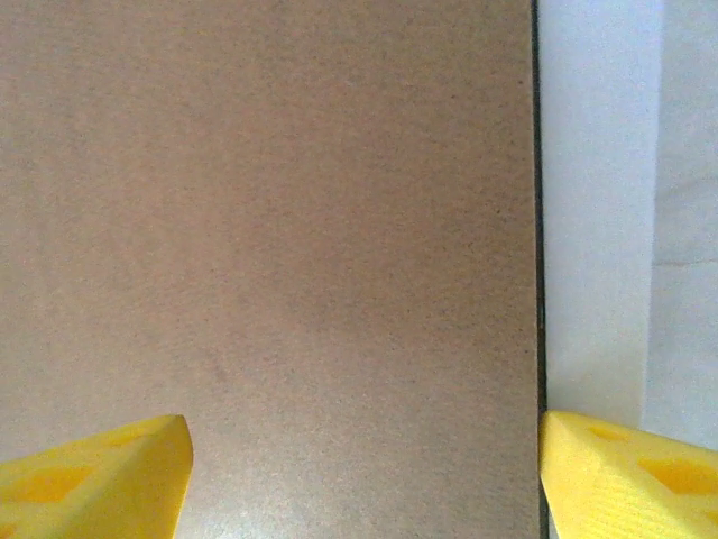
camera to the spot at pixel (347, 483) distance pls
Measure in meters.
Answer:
Approximately 0.125 m.
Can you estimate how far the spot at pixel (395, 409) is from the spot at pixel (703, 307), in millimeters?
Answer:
Approximately 76 mm.
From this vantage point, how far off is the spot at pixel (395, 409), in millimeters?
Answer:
Approximately 116 mm.
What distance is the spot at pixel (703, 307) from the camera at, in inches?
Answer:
Approximately 3.9 in.
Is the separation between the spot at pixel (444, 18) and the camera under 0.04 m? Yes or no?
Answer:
No.
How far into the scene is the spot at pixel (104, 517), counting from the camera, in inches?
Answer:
Approximately 2.5 in.
